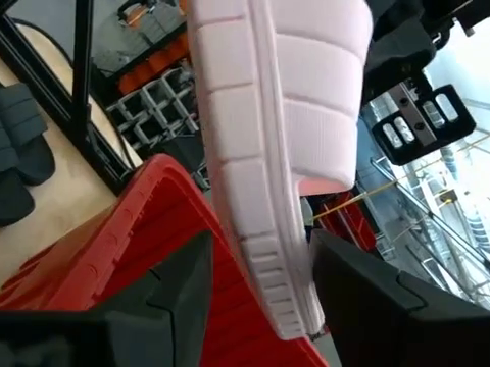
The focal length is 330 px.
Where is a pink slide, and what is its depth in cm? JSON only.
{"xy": [281, 49], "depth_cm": 10.0}
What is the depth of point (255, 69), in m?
0.10
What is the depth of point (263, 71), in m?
0.10
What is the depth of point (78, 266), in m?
0.17
